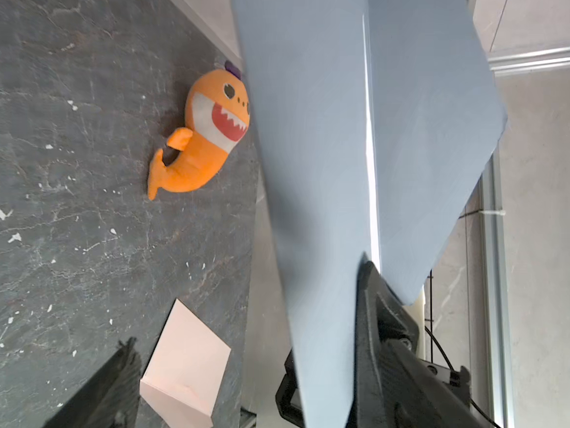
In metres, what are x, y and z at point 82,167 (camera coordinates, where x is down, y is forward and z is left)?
(-0.051, 0.360, 0.236)

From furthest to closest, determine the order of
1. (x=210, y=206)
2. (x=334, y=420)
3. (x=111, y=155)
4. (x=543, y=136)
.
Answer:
(x=543, y=136) → (x=210, y=206) → (x=111, y=155) → (x=334, y=420)

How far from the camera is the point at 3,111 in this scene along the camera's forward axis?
11.05 inches

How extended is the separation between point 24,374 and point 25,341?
30 millimetres

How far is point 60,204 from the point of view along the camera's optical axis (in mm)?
339

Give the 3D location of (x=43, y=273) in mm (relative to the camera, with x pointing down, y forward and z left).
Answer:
(56, 327, 251)

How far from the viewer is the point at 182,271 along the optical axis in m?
0.54

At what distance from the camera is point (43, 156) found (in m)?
0.32

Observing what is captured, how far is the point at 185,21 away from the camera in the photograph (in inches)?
20.20

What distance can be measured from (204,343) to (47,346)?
29.7 centimetres

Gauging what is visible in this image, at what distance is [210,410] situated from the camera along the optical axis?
2.046ft

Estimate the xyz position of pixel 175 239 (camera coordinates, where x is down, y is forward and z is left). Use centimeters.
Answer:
(3.6, 51.8, 17.7)

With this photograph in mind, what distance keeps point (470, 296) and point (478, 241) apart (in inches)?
3.94

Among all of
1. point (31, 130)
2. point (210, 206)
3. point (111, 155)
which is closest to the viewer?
point (31, 130)

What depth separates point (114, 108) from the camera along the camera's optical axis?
0.39 meters

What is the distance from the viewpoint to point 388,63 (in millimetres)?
152

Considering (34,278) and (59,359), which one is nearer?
(34,278)

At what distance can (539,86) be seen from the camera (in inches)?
25.93

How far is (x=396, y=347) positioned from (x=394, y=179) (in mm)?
105

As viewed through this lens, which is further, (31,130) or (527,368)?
(527,368)

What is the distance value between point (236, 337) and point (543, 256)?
59.8cm

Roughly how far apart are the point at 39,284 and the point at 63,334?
6.2 cm

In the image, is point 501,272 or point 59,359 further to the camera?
point 501,272
